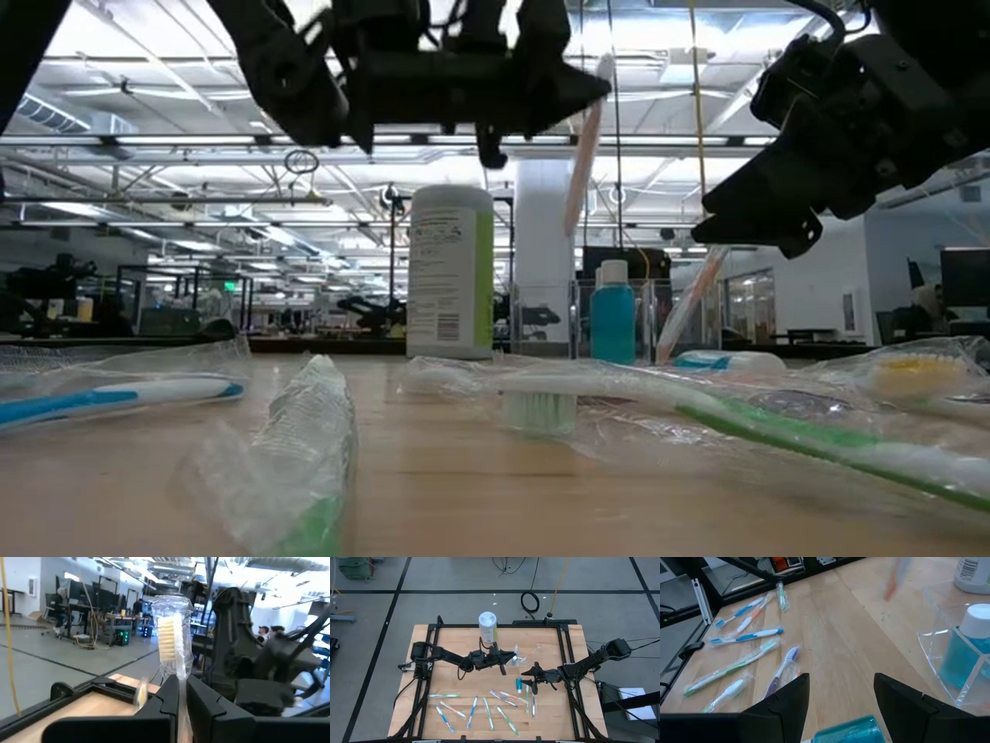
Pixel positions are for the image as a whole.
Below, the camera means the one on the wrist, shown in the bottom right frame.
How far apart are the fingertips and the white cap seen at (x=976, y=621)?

0.121 metres.

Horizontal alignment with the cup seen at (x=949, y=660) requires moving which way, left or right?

Right.

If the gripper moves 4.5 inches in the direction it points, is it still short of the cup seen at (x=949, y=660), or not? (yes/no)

No.

